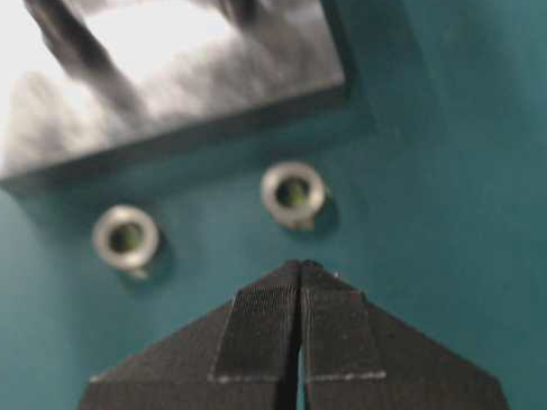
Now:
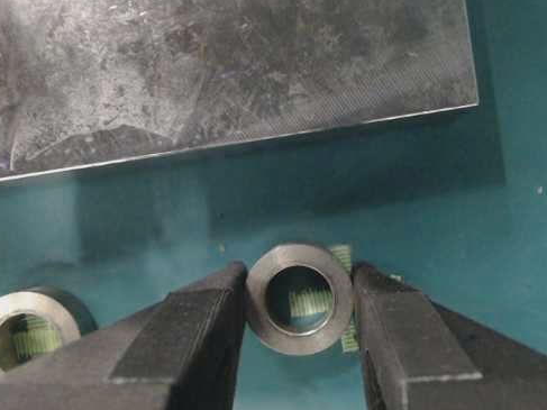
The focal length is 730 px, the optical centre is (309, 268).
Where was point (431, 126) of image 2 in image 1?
[332, 98]
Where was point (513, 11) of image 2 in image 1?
[367, 37]
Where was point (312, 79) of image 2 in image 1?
[257, 64]
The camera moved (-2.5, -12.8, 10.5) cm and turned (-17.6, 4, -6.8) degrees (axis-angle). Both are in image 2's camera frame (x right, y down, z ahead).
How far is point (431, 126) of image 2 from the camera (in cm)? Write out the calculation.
Same point in image 1: (332, 98)
Lens distortion: small
Corrected for the turn = (332, 98) rotated by (17.6, -4, 6.8) degrees = (318, -163)
Parallax in y = -163 - 126 = -289 px
Pixels from centre = -163 - 268 = -431 px
Depth = (focal length * move down - pixels from centre * move ahead) / parallax = (730 * (-12.8) - (-431) * 10.5) / (-289) = (-9344 - (-4525.5)) / (-289) = -4818.5 / (-289) = 16.7 cm
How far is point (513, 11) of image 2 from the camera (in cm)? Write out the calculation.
Same point in image 1: (367, 37)
Lens distortion: small
Corrected for the turn = (367, 37) rotated by (17.6, -4, 6.8) degrees = (367, -236)
Parallax in y = -236 - 11 = -247 px
Pixels from centre = -236 - 268 = -504 px
Depth = (focal length * move down - pixels from centre * move ahead) / parallax = (730 * (-12.8) - (-504) * 10.5) / (-247) = (-9344 - (-5292)) / (-247) = -4052 / (-247) = 16.4 cm
